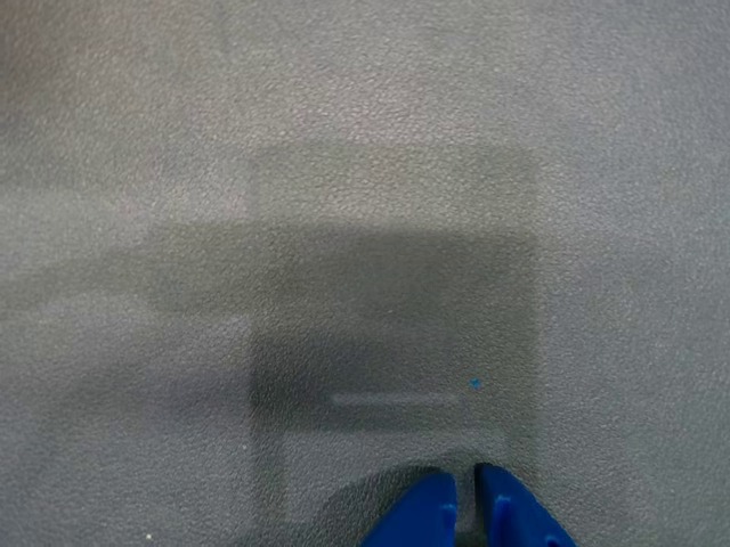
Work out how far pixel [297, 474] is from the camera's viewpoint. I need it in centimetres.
~9 centimetres.
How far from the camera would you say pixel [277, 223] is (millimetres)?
~91 millimetres.
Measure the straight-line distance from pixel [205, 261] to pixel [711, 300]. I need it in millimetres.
~121 millimetres.
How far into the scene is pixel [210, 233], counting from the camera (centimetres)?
~9 centimetres.
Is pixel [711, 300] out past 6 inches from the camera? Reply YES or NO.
NO.
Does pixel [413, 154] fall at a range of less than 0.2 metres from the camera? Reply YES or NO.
YES.
